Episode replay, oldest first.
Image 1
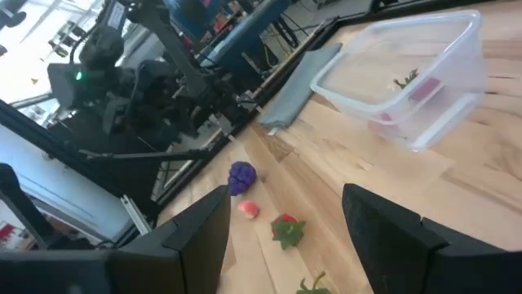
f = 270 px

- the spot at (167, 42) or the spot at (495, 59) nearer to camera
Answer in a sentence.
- For the spot at (167, 42) versus the spot at (495, 59), closer to the camera is the spot at (495, 59).
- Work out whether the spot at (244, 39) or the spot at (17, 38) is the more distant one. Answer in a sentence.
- In terms of distance to the camera, between the spot at (244, 39) and the spot at (17, 38) the larger belongs to the spot at (17, 38).
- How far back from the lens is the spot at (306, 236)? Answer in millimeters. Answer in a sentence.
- From the look of it, the spot at (306, 236) is 315 millimetres from the camera.
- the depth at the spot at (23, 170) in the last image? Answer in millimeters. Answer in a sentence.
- The estimated depth of the spot at (23, 170) in the last image from the camera is 3155 millimetres.
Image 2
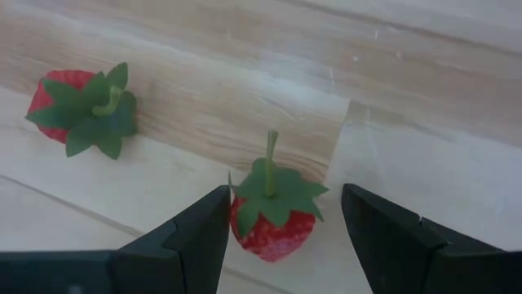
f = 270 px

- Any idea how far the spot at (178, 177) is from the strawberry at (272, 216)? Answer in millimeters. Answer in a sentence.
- The strawberry at (272, 216) lies at a distance from the spot at (178, 177) of about 52 millimetres.
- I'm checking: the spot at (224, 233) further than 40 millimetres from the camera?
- yes
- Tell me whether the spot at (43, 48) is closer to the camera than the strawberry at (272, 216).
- no
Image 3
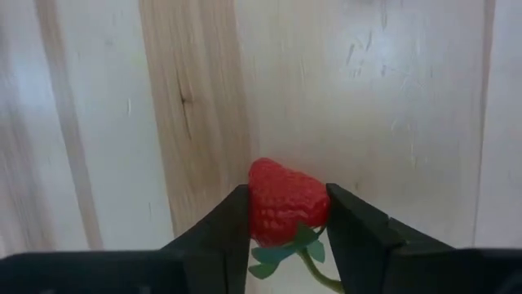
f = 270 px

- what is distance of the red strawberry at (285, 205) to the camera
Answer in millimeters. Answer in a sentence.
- The red strawberry at (285, 205) sits 88 millimetres from the camera.
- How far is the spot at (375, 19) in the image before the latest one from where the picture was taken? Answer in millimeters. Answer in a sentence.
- The depth of the spot at (375, 19) in the image before the latest one is 112 millimetres.
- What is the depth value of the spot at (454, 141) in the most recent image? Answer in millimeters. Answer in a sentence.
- The spot at (454, 141) in the most recent image sits 107 millimetres from the camera.
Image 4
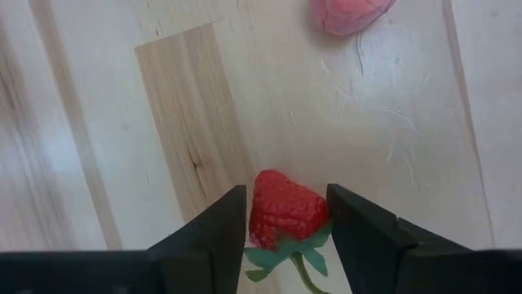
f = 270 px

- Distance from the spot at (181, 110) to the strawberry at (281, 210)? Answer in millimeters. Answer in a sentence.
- The vector from the strawberry at (281, 210) to the spot at (181, 110) has a length of 64 millimetres.
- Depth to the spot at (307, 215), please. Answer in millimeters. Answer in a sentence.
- Seen from the camera, the spot at (307, 215) lies at a depth of 95 millimetres.
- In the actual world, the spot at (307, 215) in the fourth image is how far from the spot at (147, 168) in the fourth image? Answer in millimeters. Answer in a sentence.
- The spot at (307, 215) in the fourth image and the spot at (147, 168) in the fourth image are 79 millimetres apart.
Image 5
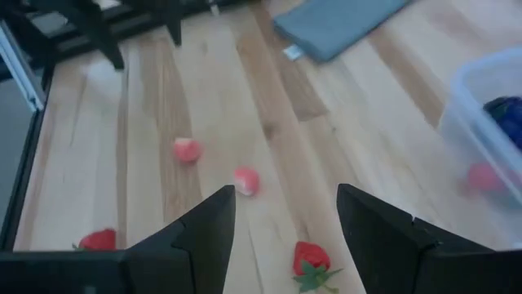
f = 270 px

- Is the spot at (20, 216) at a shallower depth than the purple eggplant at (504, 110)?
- no
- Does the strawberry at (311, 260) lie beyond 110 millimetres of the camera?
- yes
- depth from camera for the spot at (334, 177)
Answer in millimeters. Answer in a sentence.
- From the look of it, the spot at (334, 177) is 282 millimetres from the camera.
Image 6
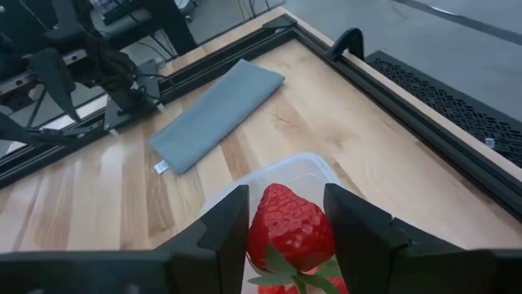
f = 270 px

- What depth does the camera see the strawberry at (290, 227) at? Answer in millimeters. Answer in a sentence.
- The picture puts the strawberry at (290, 227) at a depth of 86 millimetres.
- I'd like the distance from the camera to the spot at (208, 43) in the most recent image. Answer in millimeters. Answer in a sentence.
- The distance between the lens and the spot at (208, 43) in the most recent image is 671 millimetres.
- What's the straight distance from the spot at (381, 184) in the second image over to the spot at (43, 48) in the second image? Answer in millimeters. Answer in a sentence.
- The spot at (43, 48) in the second image lies at a distance from the spot at (381, 184) in the second image of about 177 millimetres.
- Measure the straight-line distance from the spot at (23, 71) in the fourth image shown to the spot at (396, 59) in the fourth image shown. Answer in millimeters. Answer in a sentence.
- The real-world distance between the spot at (23, 71) in the fourth image shown and the spot at (396, 59) in the fourth image shown is approximately 173 millimetres.
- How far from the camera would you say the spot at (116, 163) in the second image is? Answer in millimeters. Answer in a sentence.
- The spot at (116, 163) in the second image lies at roughly 130 millimetres from the camera.
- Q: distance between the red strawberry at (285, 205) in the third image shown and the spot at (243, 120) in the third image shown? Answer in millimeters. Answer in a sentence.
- The distance separating the red strawberry at (285, 205) in the third image shown and the spot at (243, 120) in the third image shown is roughly 41 millimetres.
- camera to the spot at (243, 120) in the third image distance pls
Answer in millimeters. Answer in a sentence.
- The estimated depth of the spot at (243, 120) in the third image from the camera is 111 millimetres.
